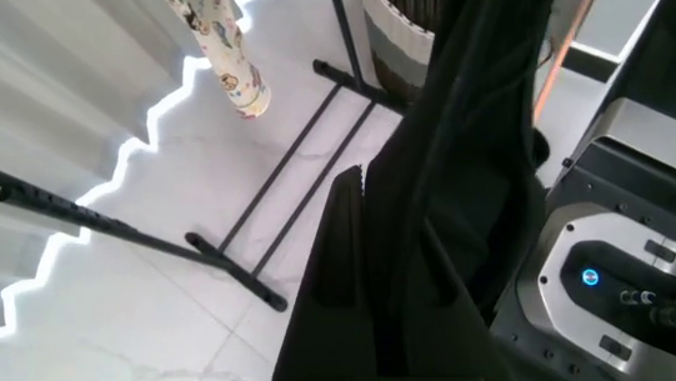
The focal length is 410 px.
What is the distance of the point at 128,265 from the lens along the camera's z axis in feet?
4.199

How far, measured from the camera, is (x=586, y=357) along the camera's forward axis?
0.376 meters

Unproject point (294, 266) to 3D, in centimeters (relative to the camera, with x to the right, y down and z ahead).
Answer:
(-12.8, 22.5, 118.5)

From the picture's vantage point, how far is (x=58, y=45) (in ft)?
3.508

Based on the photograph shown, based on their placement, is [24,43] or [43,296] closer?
[24,43]

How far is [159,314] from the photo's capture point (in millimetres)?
1206

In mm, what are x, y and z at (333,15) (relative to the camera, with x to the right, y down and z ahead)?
(-18, -630, 1454)

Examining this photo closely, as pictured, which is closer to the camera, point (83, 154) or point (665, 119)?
point (665, 119)

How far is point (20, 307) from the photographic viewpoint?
1291 mm

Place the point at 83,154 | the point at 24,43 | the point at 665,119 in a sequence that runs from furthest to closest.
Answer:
the point at 83,154
the point at 24,43
the point at 665,119

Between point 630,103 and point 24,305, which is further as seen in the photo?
point 24,305

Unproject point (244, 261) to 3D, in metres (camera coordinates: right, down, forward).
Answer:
(-0.283, 0.217, 1.216)

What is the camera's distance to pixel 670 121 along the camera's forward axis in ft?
1.295

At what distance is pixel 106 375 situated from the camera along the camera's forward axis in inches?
45.99

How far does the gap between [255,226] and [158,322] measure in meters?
0.407

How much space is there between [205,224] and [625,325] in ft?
3.755

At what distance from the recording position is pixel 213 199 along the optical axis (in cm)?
131.5

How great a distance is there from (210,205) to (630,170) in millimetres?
1150

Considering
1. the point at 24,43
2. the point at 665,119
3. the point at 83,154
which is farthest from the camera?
the point at 83,154

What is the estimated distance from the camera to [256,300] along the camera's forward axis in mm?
1165

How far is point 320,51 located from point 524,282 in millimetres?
1198

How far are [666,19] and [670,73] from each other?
6.3 cm

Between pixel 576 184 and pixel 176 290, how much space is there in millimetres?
1133
